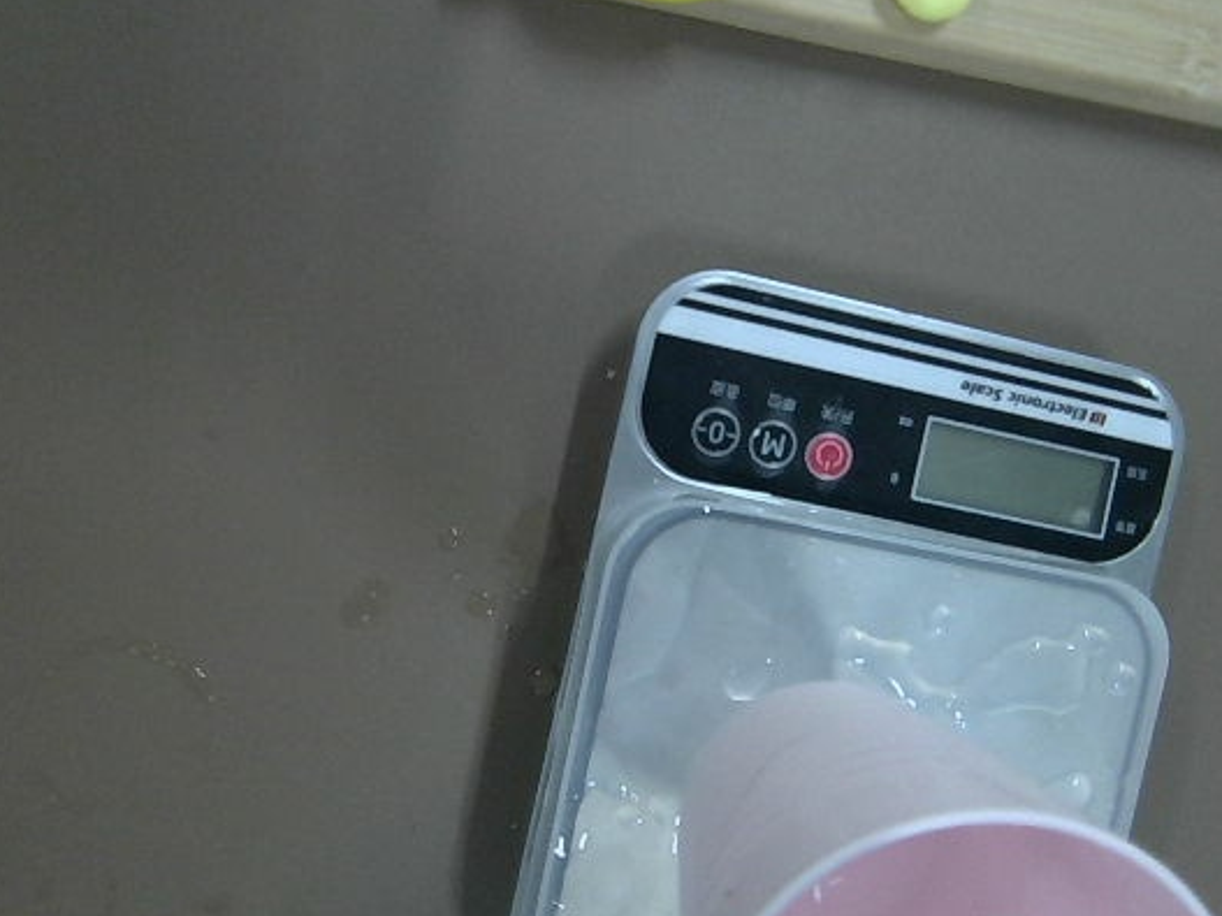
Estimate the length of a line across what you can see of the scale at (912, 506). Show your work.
True size ≈ 14.6 cm
Edges: (572, 631), (1143, 755)
Size in the image = √((1143 - 572)² + (755 - 631)²) = 584 px
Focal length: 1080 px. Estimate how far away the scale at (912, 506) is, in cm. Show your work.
Distance = focal length × true size / size in the image = 1080 × 14.6 / 584 = 27.0 cm
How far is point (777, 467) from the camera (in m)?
0.264
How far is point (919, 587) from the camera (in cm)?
25.5
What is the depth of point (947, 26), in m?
0.267
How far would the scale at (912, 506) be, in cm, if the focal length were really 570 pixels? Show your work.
Distance = focal length × true size / size in the image = 570 × 14.6 / 584 = 14.2 cm
